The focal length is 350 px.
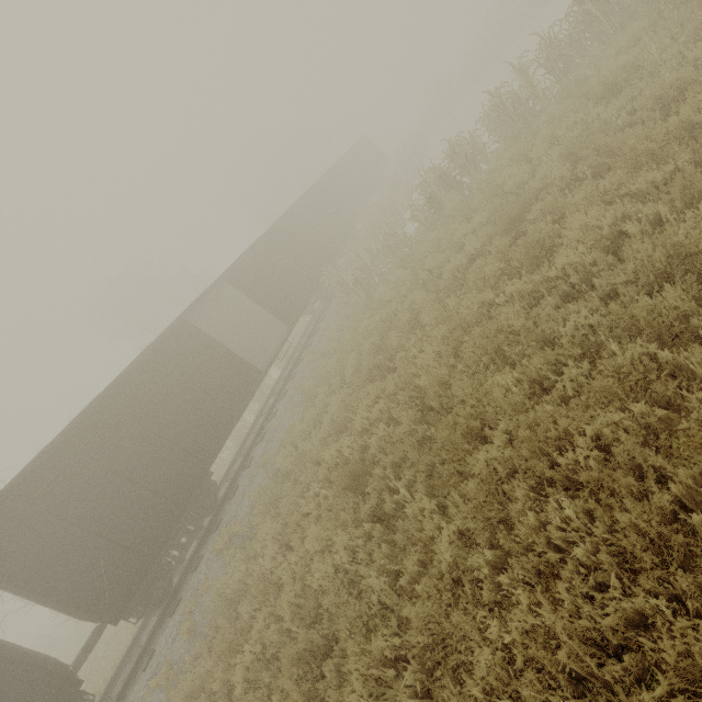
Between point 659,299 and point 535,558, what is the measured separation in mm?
2889

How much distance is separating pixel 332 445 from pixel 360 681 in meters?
4.67

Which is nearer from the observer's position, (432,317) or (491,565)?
(491,565)

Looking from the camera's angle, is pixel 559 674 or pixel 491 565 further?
pixel 491 565

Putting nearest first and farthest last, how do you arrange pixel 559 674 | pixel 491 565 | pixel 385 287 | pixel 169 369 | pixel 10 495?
pixel 559 674 < pixel 491 565 < pixel 10 495 < pixel 169 369 < pixel 385 287

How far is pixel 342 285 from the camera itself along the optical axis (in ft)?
47.6

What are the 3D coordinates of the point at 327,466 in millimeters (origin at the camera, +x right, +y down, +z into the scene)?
(-499, 2449, 7430)

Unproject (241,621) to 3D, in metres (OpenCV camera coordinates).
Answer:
(-1.89, 4.67, 6.06)

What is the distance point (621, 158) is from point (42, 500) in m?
13.3

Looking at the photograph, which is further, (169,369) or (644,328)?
(169,369)

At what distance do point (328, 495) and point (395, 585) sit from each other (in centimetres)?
232

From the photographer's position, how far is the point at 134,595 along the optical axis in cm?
817

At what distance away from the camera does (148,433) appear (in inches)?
394

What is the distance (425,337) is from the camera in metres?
7.73

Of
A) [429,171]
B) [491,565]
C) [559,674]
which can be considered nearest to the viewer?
[559,674]

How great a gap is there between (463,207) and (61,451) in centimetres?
1253

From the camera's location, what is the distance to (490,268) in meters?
7.01

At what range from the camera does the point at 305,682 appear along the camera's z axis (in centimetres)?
413

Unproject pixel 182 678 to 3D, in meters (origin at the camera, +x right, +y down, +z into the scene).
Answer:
(-2.96, 5.76, 6.17)

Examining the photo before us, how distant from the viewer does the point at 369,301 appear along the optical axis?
14.0 meters

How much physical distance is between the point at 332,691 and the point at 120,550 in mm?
6942

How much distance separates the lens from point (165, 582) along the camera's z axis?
9.02 metres

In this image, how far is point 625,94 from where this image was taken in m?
6.96
